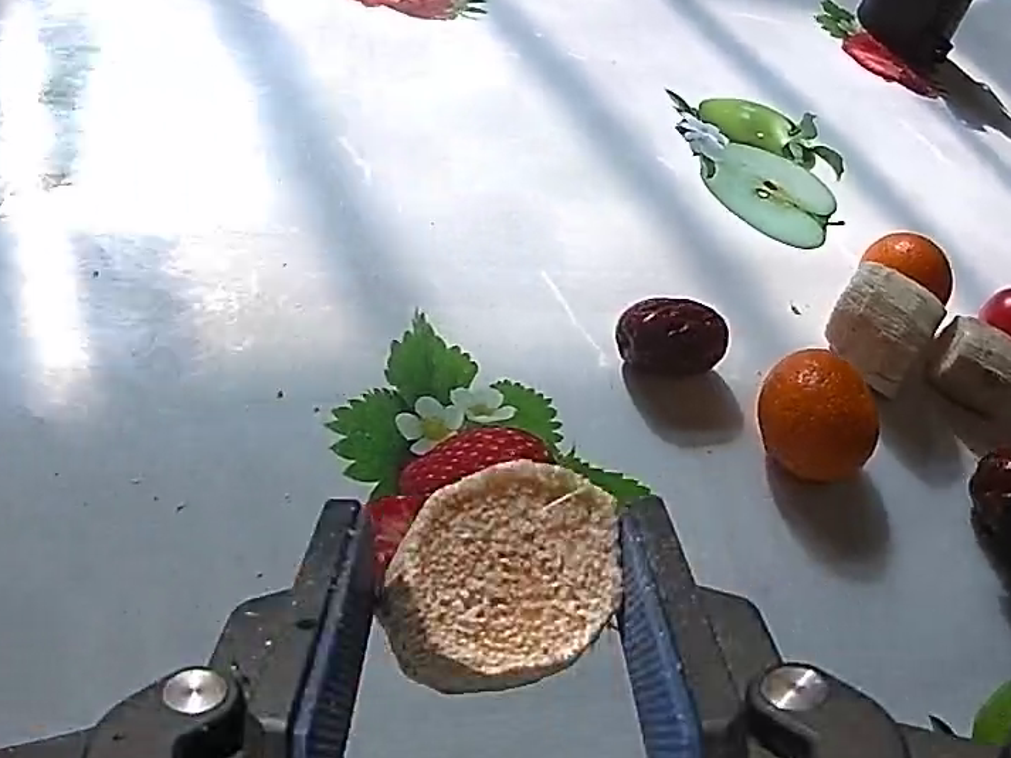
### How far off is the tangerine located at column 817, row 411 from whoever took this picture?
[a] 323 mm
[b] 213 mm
b

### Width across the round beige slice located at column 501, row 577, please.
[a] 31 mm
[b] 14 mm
a

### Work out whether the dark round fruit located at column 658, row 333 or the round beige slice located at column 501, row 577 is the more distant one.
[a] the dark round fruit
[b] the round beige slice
a

